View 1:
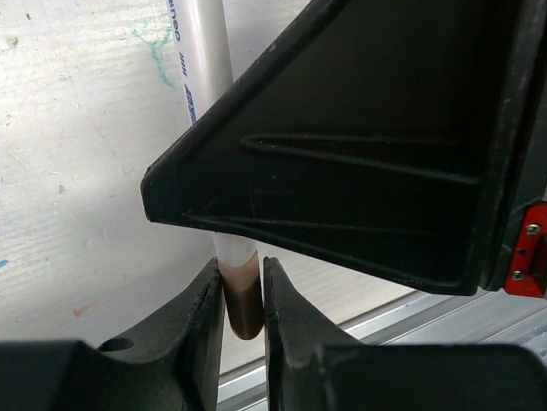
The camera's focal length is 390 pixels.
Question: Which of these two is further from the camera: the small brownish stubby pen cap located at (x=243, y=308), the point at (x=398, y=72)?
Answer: The small brownish stubby pen cap located at (x=243, y=308)

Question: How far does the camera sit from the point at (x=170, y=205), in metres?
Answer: ~0.100 meters

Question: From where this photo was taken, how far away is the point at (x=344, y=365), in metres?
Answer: ~0.033 meters

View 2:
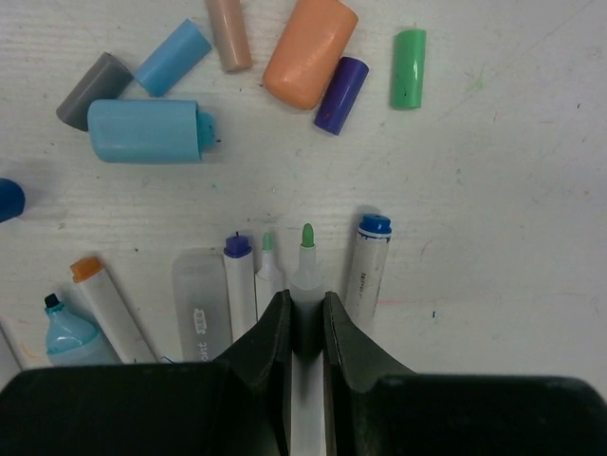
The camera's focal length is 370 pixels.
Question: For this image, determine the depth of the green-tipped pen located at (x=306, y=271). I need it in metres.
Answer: ~0.137 meters

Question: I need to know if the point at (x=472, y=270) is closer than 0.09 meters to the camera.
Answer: No

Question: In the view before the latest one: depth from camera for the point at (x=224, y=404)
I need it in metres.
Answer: ~0.190 meters

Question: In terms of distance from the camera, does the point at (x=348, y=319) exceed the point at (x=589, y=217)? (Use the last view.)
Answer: No

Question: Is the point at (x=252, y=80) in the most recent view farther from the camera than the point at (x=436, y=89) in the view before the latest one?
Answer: Yes

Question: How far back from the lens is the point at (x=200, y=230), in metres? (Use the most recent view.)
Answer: ~0.170 meters

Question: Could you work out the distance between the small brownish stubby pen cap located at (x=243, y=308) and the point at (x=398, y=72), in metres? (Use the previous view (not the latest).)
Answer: ~0.084 meters

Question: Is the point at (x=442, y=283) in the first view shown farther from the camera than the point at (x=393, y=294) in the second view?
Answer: No

